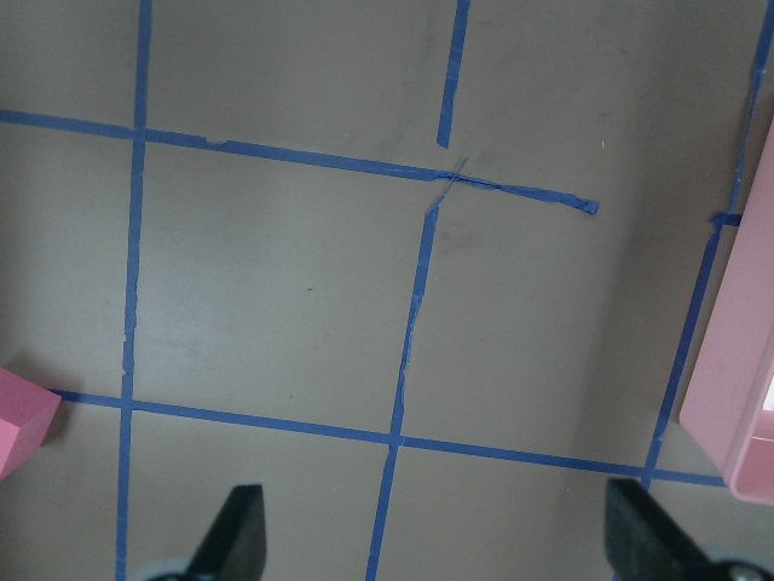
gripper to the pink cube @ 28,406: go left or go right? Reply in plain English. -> Hmm, left.
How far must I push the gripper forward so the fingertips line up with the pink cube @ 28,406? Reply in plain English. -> Around 11.9 in to go.
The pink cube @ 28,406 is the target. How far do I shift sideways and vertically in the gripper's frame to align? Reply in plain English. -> Move 12.6 in to the left and 2.8 in down.
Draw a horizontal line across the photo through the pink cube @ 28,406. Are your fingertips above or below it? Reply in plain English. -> In the photo, the fingertips are below the pink cube @ 28,406.
